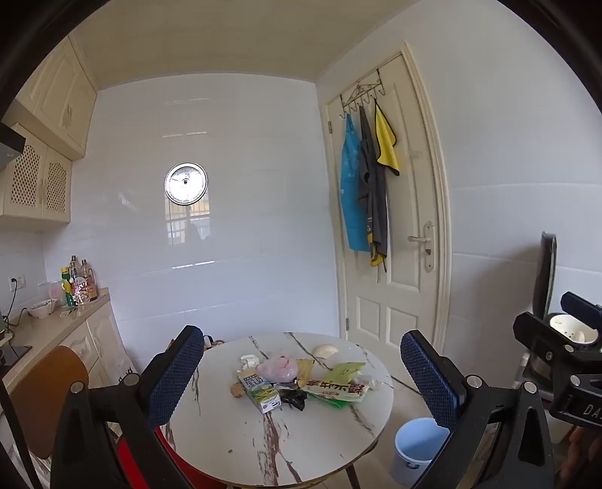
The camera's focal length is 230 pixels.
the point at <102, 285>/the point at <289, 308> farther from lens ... The point at <289, 308>
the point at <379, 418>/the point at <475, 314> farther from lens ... The point at <475, 314>
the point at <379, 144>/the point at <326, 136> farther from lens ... The point at <326, 136>
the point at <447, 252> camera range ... 1.03 m
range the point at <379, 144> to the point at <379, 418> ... 1.34 m
